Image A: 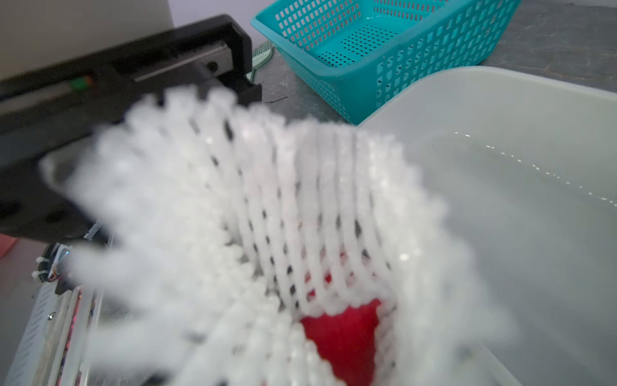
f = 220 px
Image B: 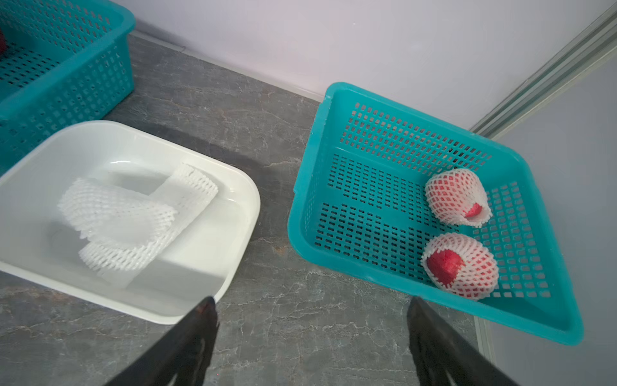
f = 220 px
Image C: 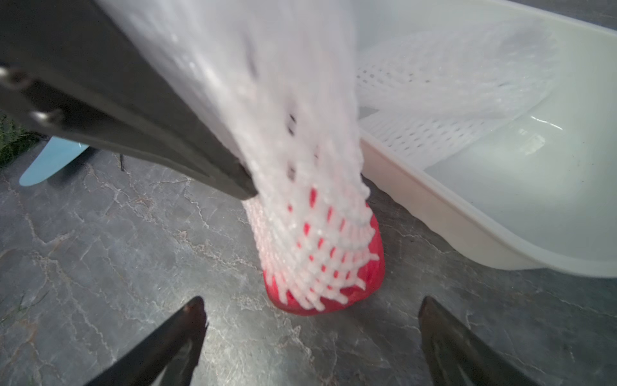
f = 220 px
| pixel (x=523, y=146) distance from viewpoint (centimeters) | 18 |
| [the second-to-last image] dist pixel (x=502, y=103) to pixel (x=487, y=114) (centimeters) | 3 |
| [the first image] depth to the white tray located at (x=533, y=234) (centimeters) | 16 |
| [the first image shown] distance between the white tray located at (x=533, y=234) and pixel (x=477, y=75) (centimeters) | 12 |
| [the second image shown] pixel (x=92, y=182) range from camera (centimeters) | 24 |
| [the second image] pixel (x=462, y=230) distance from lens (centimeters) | 40 |
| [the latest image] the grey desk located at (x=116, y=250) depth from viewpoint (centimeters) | 20 |
